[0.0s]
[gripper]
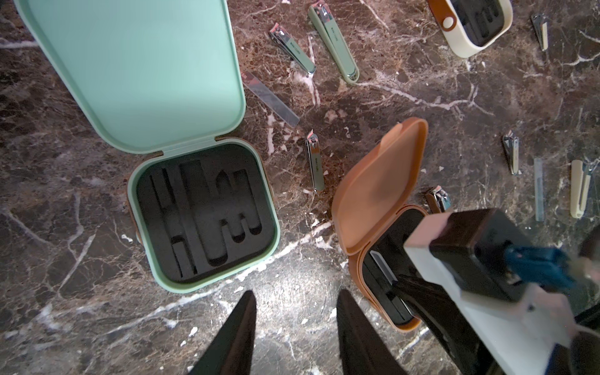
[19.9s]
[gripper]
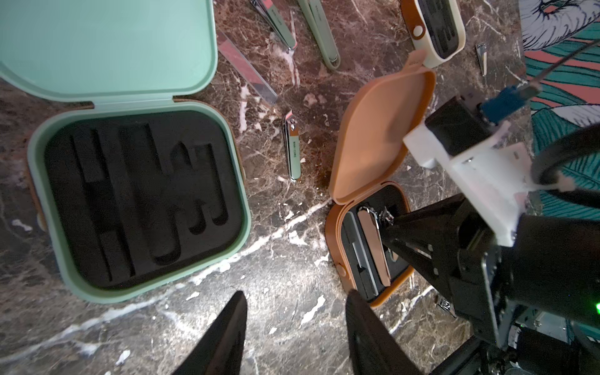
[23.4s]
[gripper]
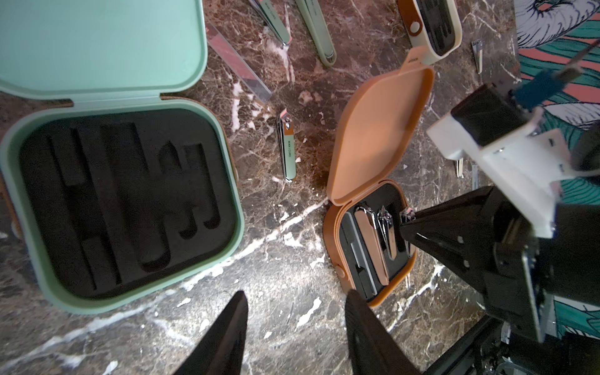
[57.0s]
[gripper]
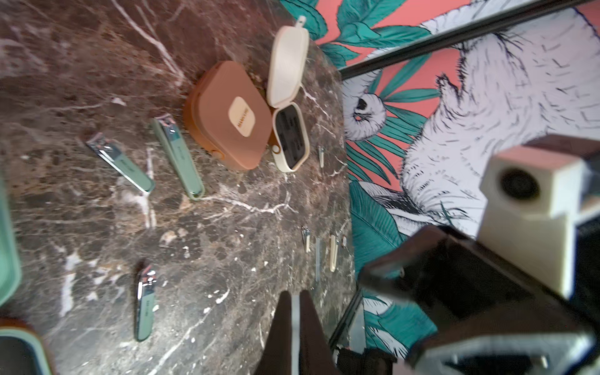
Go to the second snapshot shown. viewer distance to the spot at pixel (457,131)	5 inches
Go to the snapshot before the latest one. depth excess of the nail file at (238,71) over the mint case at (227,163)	1 inch
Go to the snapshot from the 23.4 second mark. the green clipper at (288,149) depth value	7 inches
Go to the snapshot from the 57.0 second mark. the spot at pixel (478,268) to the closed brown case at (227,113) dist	11 inches
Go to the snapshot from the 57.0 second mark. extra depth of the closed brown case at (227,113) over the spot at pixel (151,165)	2 inches
